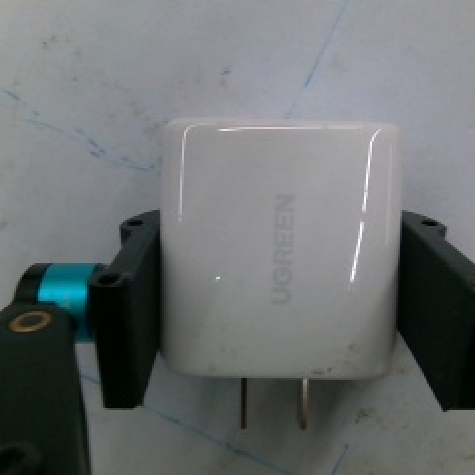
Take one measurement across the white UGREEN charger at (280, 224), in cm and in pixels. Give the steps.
Physical span ≈ 4.4 cm
Endpoints: (277, 376), (283, 121)
Apparent span = √((283 - 277)² + (376 - 121)²) = 255 px
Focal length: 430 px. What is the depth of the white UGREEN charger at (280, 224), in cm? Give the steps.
Depth = focal length · physical span / apparent span = 430 · 4.4 / 255 = 7.4 cm
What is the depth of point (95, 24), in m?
0.106
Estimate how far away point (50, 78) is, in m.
0.106
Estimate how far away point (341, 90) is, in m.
0.106
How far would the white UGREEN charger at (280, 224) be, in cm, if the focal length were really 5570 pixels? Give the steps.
Depth = focal length · physical span / apparent span = 5570 · 4.4 / 255 = 96.1 cm
